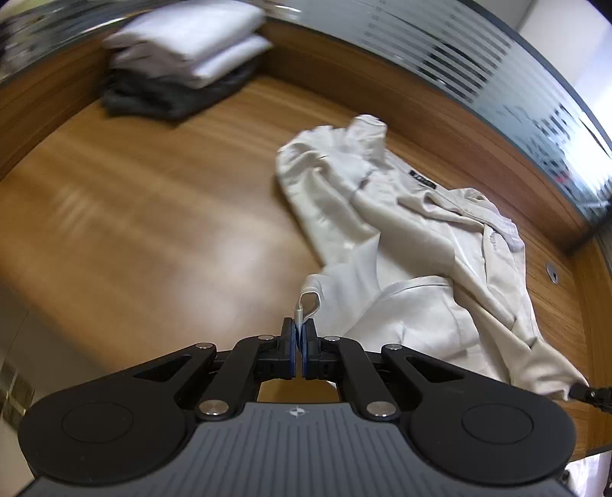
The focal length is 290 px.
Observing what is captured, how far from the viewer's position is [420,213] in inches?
16.75

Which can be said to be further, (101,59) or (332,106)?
(332,106)

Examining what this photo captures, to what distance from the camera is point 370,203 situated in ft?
1.233

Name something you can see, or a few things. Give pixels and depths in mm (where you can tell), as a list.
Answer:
- striped glass partition (440, 49)
- cream shirt (413, 244): 359 mm

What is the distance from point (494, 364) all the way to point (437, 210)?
25.8 cm

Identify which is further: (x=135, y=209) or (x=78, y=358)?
(x=135, y=209)

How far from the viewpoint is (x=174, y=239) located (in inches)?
12.22

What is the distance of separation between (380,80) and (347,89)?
0.250 feet

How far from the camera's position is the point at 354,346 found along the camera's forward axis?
101 millimetres

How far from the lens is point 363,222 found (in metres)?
0.373

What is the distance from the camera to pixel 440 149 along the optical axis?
56.3cm

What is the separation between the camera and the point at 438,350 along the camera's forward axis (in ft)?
0.903

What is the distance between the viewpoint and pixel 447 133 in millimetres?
527

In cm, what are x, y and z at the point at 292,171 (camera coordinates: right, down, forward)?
(-0.9, -11.6, 39.7)

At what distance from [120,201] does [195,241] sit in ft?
0.405

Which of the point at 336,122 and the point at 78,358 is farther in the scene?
the point at 336,122

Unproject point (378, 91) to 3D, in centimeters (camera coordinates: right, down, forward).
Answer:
(16.9, -34.3, 52.0)

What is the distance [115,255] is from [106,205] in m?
0.082
